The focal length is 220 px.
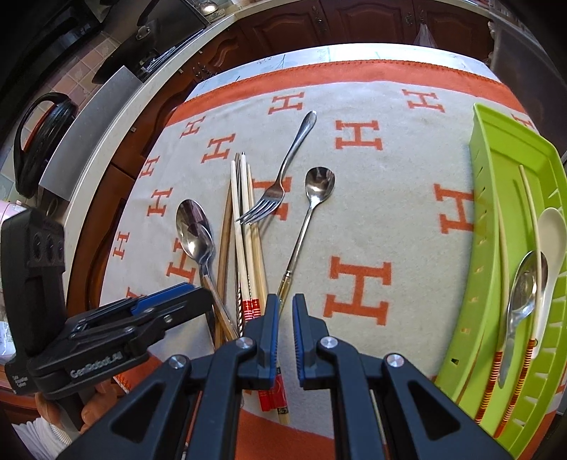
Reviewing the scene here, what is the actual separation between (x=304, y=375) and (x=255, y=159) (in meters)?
0.213

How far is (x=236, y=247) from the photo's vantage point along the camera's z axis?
0.599 feet

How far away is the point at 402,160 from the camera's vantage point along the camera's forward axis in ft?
0.534

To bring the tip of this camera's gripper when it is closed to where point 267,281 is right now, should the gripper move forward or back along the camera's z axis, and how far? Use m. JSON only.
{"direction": "forward", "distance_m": 0.044}

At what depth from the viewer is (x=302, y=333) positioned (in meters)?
0.087

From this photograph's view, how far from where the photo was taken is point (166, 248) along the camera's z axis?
232 millimetres

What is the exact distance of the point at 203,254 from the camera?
18.7 centimetres

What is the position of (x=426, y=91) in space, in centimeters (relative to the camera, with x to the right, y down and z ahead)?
(17.7, -19.0, 17.6)

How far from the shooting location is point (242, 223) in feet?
0.602

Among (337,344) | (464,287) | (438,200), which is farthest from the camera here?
(438,200)

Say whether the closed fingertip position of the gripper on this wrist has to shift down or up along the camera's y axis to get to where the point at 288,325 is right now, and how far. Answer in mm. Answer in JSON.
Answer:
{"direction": "down", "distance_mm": 25}

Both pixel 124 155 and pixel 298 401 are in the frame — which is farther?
pixel 124 155

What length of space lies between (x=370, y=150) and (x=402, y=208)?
0.216ft

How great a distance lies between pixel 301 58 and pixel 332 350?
43.9 cm

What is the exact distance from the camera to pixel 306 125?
0.214 metres

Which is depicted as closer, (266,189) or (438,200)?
(438,200)

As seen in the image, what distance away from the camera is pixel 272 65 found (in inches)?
12.21

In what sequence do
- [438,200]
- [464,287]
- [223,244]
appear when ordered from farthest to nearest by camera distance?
1. [223,244]
2. [438,200]
3. [464,287]

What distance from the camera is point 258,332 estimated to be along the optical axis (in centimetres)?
9.1

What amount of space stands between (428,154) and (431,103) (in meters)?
0.090

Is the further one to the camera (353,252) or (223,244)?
(223,244)

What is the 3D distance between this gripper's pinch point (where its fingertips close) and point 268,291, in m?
0.042

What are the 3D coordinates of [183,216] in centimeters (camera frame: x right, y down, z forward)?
(-10.1, -2.7, 19.9)

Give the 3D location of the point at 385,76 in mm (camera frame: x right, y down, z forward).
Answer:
(138, -227, 205)

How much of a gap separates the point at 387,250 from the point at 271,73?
348mm

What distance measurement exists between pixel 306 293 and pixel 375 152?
140 mm

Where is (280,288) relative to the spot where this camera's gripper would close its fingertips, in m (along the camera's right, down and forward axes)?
(-0.004, -0.002, 0.035)
